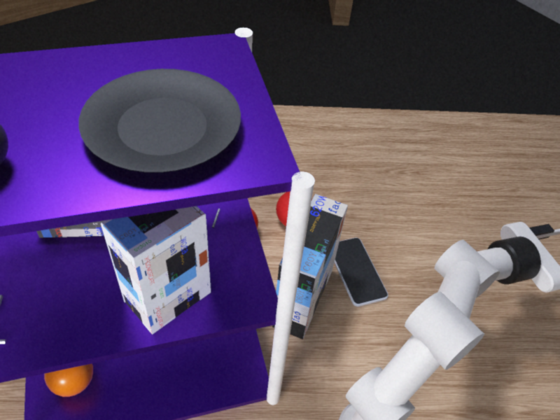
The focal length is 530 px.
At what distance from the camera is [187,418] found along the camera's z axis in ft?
2.83

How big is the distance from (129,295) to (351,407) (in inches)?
16.61

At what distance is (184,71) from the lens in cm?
56.4

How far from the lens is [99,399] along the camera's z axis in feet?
2.83

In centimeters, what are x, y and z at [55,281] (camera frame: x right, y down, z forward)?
(-29.5, 9.4, 70.2)

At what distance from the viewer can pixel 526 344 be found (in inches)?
38.90

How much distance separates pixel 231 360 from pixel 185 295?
0.30 metres

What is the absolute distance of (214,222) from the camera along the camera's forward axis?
77.9 cm

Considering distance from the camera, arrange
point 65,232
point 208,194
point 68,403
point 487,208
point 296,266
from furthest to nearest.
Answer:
1. point 487,208
2. point 68,403
3. point 65,232
4. point 296,266
5. point 208,194

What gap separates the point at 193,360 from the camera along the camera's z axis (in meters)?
0.91

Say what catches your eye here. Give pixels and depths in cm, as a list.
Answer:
- plate (159, 120): 53.0 cm
- box (316, 260): 83.6 cm
- phone (358, 273): 105.8 cm

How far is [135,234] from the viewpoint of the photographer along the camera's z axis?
0.56 m

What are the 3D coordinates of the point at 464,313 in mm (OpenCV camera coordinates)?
(240, 134, 696)

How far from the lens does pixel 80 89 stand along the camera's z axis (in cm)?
55.9

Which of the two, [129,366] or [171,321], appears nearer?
[171,321]

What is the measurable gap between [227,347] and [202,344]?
0.04 meters

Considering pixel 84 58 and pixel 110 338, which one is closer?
pixel 84 58

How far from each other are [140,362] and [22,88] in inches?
20.52
